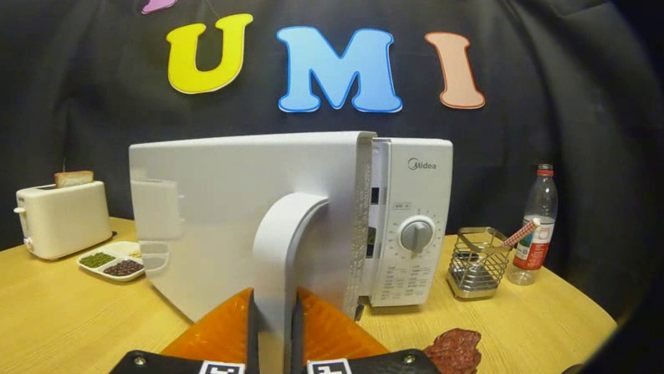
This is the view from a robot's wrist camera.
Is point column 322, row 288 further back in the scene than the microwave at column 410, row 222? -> nope
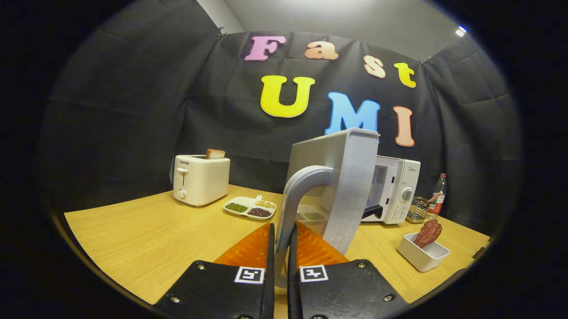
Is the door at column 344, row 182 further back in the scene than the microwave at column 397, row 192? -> nope
